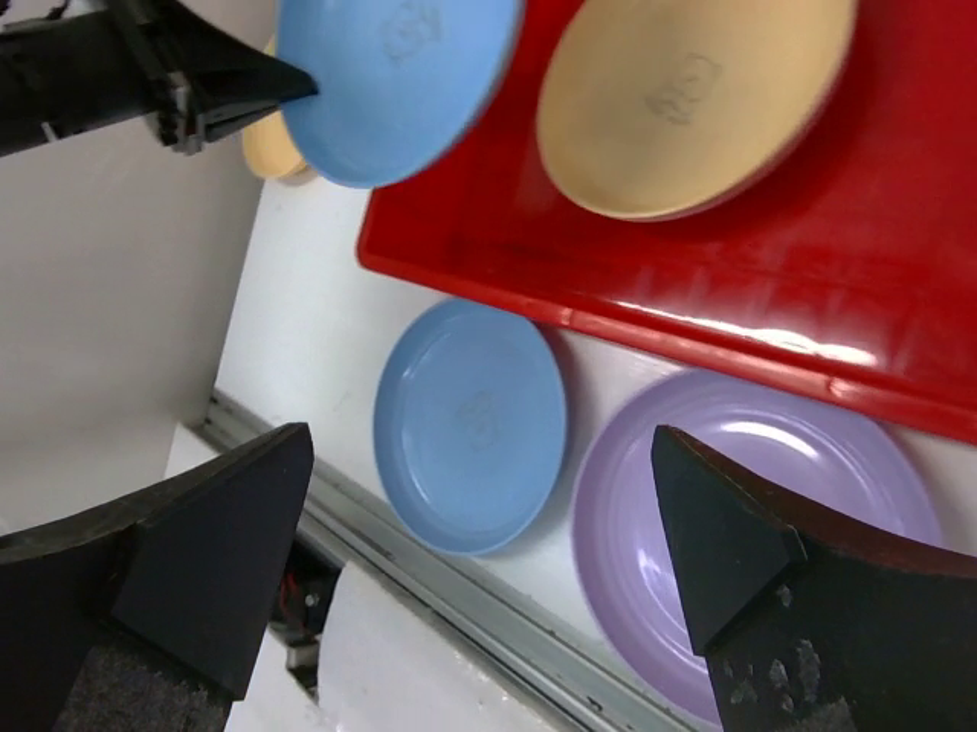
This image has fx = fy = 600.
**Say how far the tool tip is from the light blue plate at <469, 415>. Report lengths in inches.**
13.4 in.

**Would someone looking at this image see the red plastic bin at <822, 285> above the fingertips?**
Yes.

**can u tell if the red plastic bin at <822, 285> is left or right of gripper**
Right.

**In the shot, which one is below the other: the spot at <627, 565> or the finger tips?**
The spot at <627, 565>.

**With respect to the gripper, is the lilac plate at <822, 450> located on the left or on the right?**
Right.

